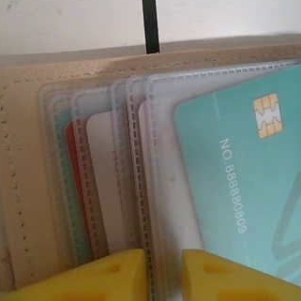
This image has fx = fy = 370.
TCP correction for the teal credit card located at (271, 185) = 0.032 meters to the right, 0.010 meters up
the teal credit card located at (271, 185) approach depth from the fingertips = 0.021 meters
